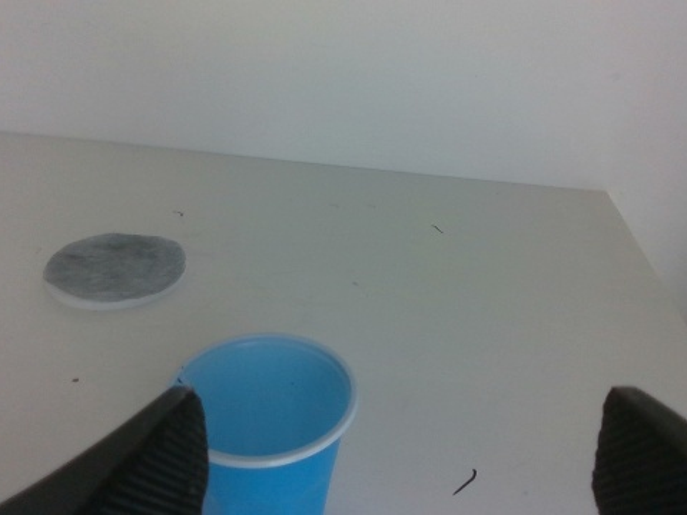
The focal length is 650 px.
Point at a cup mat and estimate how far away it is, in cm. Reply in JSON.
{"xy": [115, 269], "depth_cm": 43.7}
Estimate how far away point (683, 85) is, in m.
0.587
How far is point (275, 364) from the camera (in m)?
0.266
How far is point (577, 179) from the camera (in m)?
0.639
